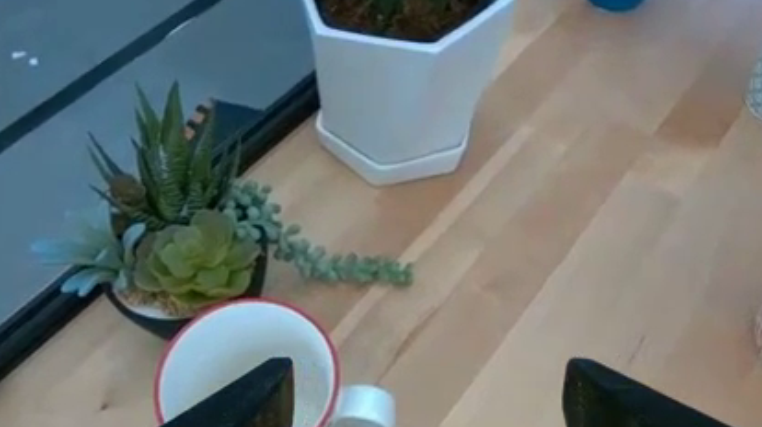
1. In this wrist-cam shot, should you move up or down to point straight at the hex pot at pixel (404,67)?
up
2. What's the along-axis gap between the gripper tips and the hex pot at pixel (404,67) in inches? Leave out the unit.
11.2
3. Current distance from fingertips to the succulent at pixel (175,242) in inches? Leave out the unit.
10.0
